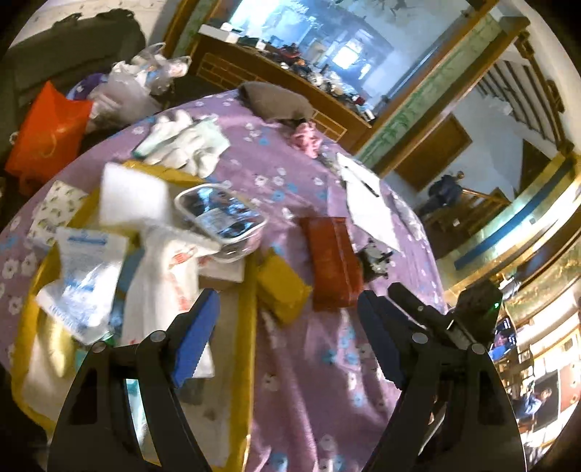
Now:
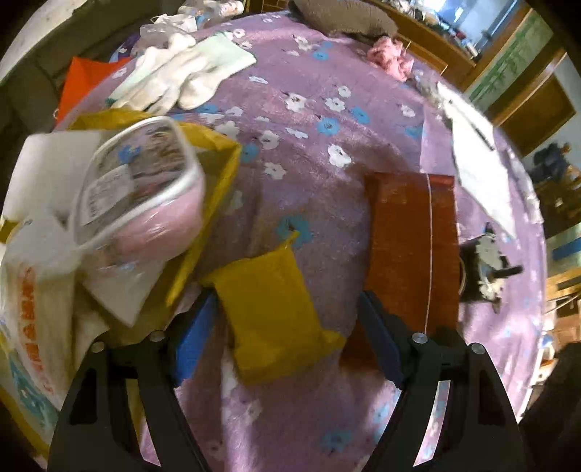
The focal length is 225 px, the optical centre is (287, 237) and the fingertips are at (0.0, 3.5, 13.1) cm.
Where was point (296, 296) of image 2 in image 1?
[293, 277]
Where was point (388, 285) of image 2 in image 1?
[325, 272]
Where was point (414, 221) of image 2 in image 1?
[330, 241]
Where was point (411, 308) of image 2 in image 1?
[338, 283]
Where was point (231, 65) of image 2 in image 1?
[219, 148]
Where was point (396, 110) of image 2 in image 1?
[311, 181]
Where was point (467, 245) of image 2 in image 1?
[360, 251]
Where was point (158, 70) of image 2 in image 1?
[173, 141]
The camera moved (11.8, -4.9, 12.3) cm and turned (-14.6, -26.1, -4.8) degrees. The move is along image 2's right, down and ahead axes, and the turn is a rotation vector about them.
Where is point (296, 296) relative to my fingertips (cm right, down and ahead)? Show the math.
Same point in image 1: (293, 277)
Lens distortion: small
Corrected for the turn = (293, 277) rotated by (14.6, 26.1, 4.8) degrees = (403, 225)
Parallax in x = 403 − 296 = 107 px
Pixels from centre = 403 − 287 = 116 px
Depth = (focal length × move right − pixels from centre × move ahead) ÷ parallax = (225 × 11.8 − 116 × 12.3) ÷ 107 = (2655 − 1426.8) ÷ 107 = 1228.2 ÷ 107 = 11.5 cm
Right of the camera = (x − centre x) × depth ÷ focal length = (296 − 287) × 11.5 ÷ 225 = 0.5 cm
Down from the camera = (y − centre y) × depth ÷ focal length = (296 − 237) × 11.5 ÷ 225 = 3.0 cm
Offset = (right, down, depth) − fingertips = (0.5, 3.0, 11.5) − (0.0, 3.5, 13.1) = (0.5, -0.5, -1.6) cm
Between the fingers? yes
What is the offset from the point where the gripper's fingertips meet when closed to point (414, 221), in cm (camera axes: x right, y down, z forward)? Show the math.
Same point in image 1: (330, 241)
Lens distortion: too large to triangulate
Estimated depth ≈ 14.5 cm
Right of the camera ≈ 9.3 cm
Down from the camera ≈ -1.2 cm
Offset = (right, down, depth) − fingertips = (9.3, -1.2, 14.5) − (0.0, 3.5, 13.1) = (9.3, -4.7, 1.4) cm
Between the fingers? no
